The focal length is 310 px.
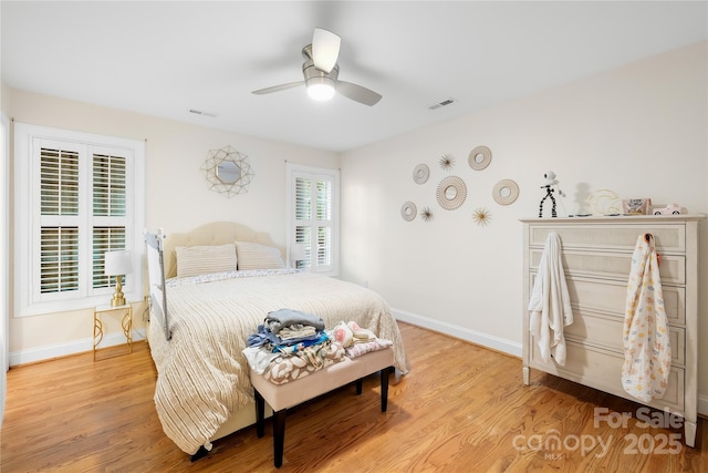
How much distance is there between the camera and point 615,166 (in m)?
2.42

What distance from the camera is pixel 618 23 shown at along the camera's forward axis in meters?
1.89

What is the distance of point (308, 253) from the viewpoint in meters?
4.75

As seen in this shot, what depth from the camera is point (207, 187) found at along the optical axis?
3801mm

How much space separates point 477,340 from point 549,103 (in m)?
2.41

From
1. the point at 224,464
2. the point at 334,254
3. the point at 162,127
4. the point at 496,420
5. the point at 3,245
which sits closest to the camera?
the point at 224,464

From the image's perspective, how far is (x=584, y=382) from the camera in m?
2.20

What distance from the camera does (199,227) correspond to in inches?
147

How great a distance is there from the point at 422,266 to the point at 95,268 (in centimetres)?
359

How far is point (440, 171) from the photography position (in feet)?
12.0

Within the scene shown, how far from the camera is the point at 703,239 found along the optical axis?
81.0 inches

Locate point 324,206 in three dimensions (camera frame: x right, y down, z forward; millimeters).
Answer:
(-471, -480, 4953)

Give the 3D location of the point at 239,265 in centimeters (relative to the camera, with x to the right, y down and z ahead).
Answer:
(-134, 34, 362)

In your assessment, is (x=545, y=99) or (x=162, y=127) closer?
(x=545, y=99)

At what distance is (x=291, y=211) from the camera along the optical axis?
4.52 m

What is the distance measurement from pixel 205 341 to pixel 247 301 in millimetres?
507

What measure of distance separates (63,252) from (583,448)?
446 cm

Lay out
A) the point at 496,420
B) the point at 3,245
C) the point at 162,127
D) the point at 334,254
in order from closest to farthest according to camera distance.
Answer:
the point at 496,420 < the point at 3,245 < the point at 162,127 < the point at 334,254

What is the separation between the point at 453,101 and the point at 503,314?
2176 millimetres

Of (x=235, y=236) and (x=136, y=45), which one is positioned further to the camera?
(x=235, y=236)

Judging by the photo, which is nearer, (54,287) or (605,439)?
(605,439)

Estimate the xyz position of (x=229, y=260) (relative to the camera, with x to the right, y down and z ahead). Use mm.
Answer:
(-1423, 278, 3525)

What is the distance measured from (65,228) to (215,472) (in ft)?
9.26
